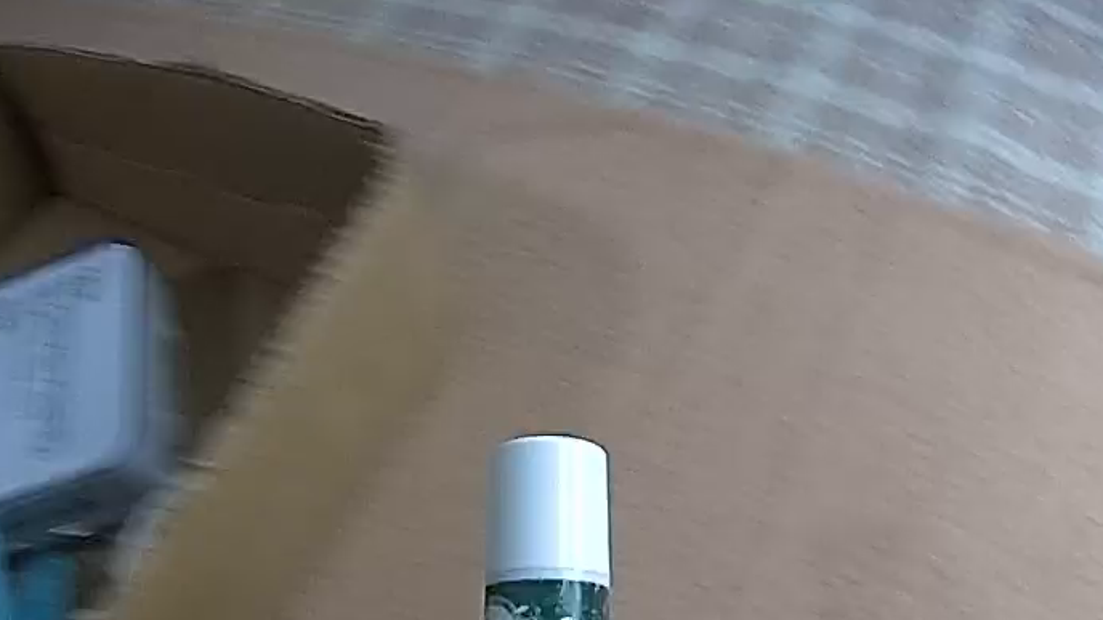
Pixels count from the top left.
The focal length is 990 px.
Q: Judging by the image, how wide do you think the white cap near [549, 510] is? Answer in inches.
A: 0.6 inches
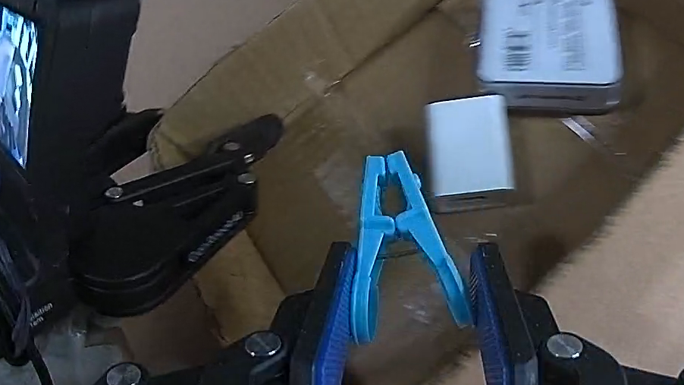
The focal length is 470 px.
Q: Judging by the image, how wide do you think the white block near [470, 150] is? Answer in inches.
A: 1.5 inches
